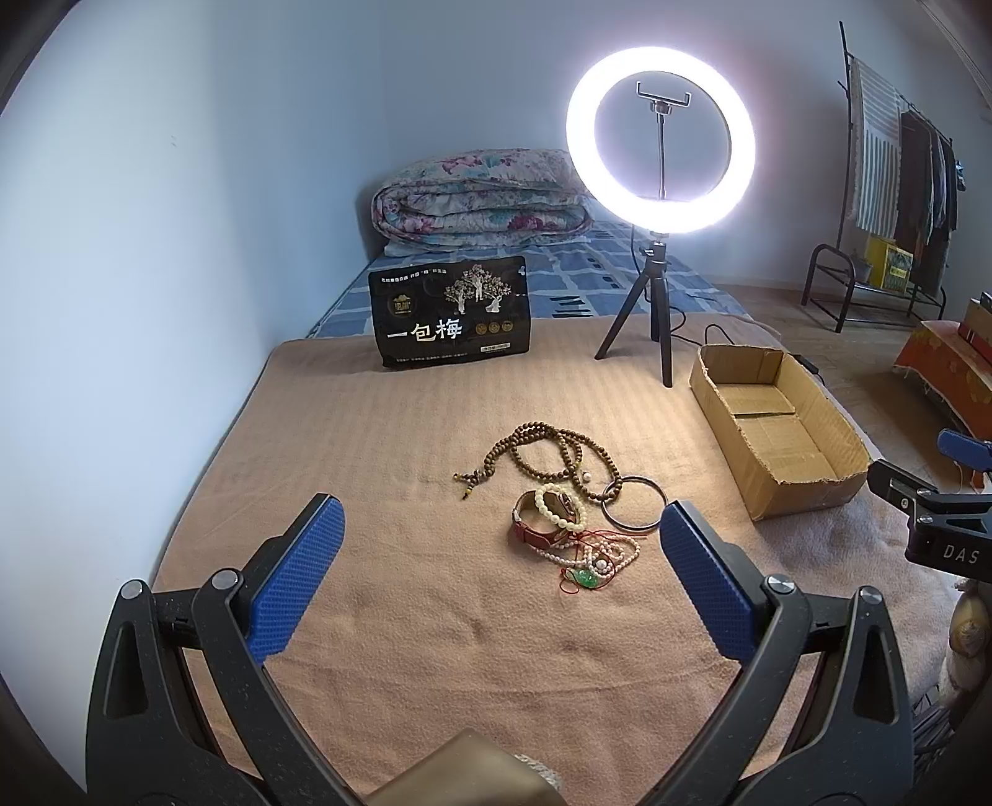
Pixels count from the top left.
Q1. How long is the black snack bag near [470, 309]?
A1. Somewhere around 23.8 centimetres.

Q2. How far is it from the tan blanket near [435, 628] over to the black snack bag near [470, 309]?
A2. Approximately 43.7 centimetres.

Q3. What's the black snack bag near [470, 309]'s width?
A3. 15.1 centimetres, roughly.

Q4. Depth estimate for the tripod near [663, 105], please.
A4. Around 34.4 centimetres.

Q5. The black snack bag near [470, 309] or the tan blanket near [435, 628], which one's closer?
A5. It looks like the tan blanket is nearer.

